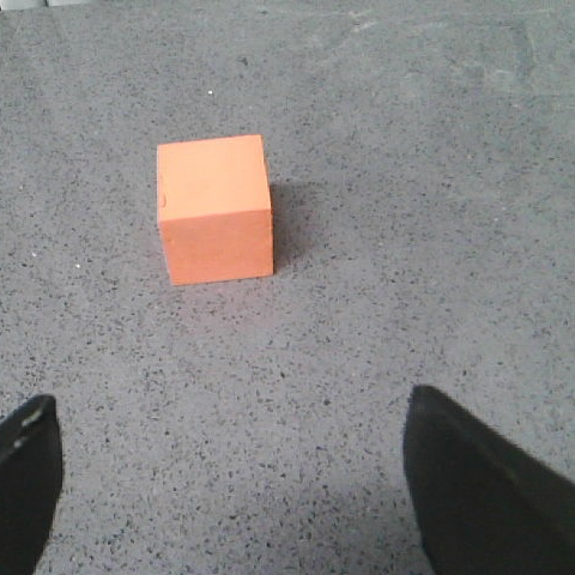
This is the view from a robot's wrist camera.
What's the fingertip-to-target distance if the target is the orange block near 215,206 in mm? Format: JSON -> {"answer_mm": 205}
